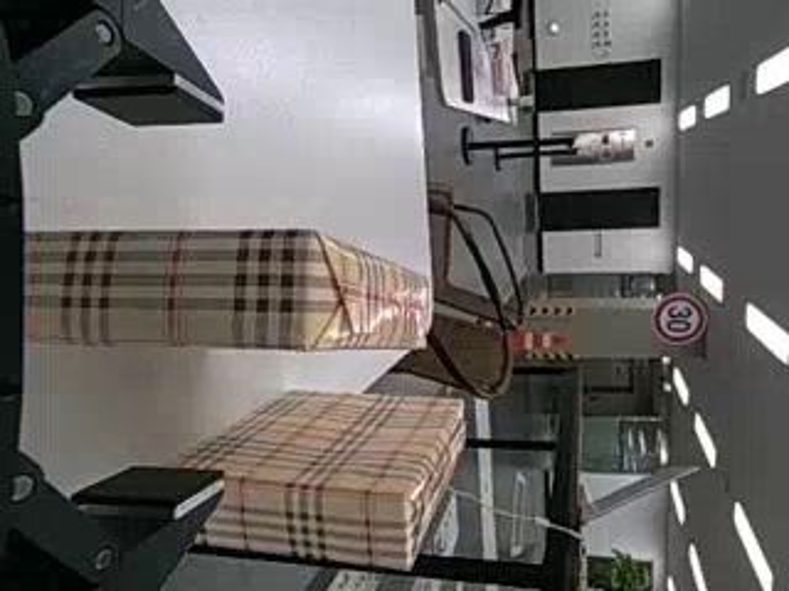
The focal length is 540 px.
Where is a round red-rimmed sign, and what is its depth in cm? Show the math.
Location: (679, 316)
Opposite edges: (654, 318), (706, 318)
Apparent size = 706 - 654 = 52 px
Real size ≈ 43.4 cm
Distance = focal length · real size / apparent size = 540 · 43.4 / 52 = 450.7 cm
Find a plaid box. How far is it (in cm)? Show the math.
Location: (265, 289)
Opposite edges: (229, 232), (229, 345)
Apparent size = 345 - 232 = 113 px
Real size ≈ 2.8 cm
Distance = focal length · real size / apparent size = 540 · 2.8 / 113 = 13.4 cm
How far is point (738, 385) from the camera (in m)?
6.05
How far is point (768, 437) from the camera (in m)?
5.12
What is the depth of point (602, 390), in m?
9.61
